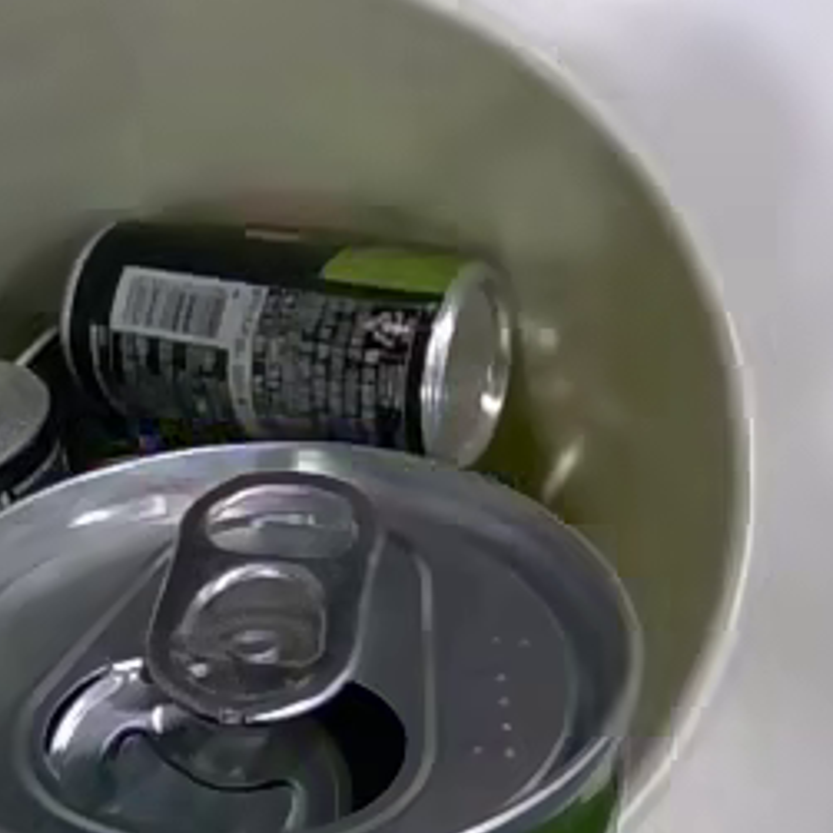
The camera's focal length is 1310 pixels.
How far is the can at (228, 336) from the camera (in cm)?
31.3
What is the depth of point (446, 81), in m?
0.285
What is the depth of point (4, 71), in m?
0.284
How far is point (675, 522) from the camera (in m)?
0.268
